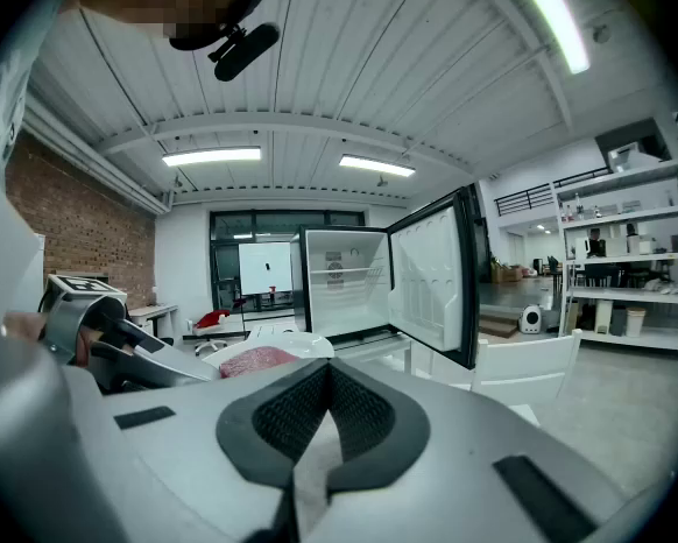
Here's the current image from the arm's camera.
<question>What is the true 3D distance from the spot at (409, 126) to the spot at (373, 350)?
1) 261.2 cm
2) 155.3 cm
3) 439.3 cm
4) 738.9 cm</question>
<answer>1) 261.2 cm</answer>
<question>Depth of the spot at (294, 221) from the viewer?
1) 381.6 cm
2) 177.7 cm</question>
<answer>1) 381.6 cm</answer>
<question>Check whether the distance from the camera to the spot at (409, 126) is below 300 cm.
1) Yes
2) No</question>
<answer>1) Yes</answer>
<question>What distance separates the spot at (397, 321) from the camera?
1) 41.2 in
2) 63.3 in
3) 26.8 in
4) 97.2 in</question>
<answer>3) 26.8 in</answer>
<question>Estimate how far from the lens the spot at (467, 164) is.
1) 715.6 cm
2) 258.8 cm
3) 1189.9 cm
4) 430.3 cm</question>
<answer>2) 258.8 cm</answer>
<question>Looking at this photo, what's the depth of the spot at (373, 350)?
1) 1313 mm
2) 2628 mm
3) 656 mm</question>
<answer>3) 656 mm</answer>
